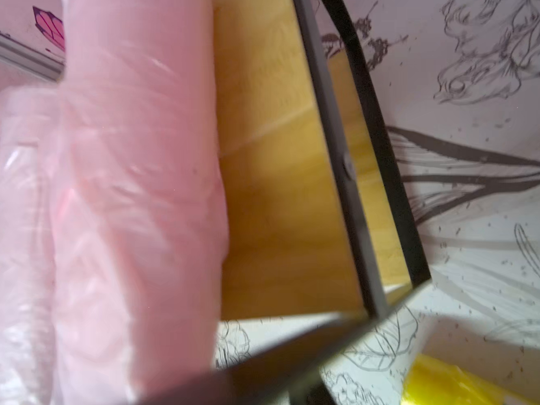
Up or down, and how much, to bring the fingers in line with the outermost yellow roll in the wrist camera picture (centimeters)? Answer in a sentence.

Relative to where the jaws point in the wrist view, the outermost yellow roll is 7.0 cm down.

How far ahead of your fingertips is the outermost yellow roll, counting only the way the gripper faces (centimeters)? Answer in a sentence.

Along the gripper's pointing direction, the outermost yellow roll lies ahead of the fingertips by 2.8 cm.

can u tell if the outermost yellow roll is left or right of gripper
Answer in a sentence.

Relative to the gripper, the outermost yellow roll is on the right.

